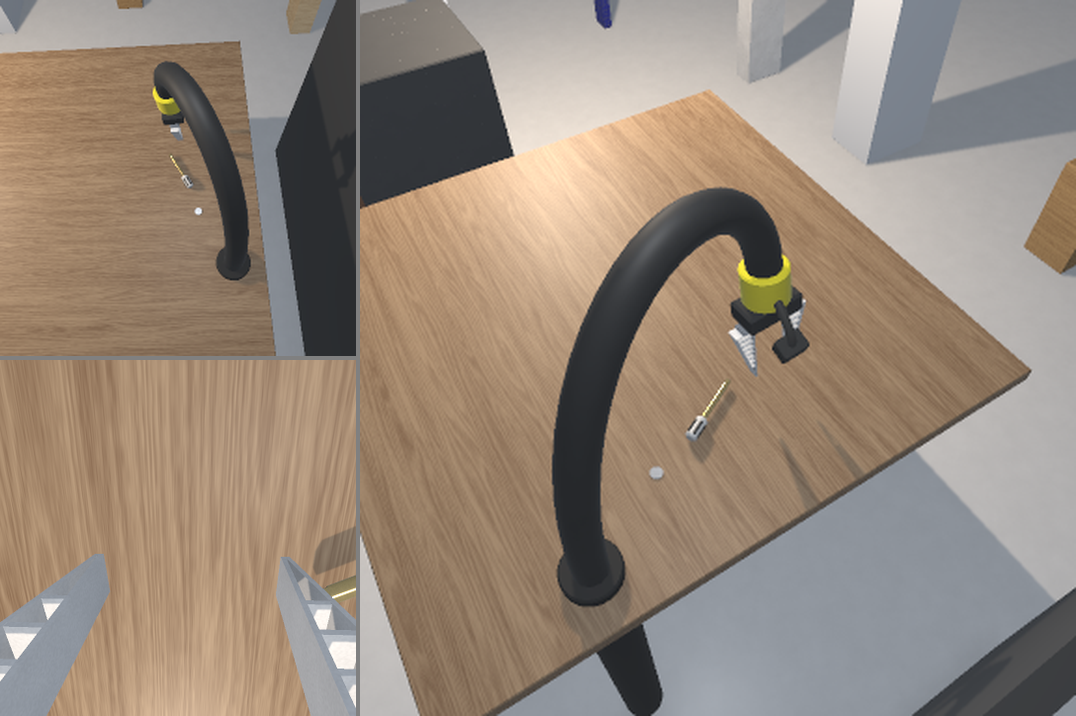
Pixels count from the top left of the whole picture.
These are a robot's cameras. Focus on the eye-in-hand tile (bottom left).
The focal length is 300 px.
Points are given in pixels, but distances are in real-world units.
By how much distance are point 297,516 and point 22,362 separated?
0.153 meters

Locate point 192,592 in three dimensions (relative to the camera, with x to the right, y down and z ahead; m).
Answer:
(0.009, 0.032, 0.173)

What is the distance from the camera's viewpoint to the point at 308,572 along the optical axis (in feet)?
0.511

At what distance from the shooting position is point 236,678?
0.616ft

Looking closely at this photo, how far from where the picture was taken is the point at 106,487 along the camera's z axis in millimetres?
161

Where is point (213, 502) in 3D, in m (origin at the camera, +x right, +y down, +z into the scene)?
(0.019, -0.019, 0.153)

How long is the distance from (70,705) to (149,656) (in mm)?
79

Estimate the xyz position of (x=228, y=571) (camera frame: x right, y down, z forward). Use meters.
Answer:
(0.028, 0.019, 0.164)

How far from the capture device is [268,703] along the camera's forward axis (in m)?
0.190

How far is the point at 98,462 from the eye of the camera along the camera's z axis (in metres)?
0.157

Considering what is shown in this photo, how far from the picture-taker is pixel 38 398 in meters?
0.152

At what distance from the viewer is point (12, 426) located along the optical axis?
0.520ft

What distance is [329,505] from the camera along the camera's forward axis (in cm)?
14.2

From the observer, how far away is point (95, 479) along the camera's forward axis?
160mm
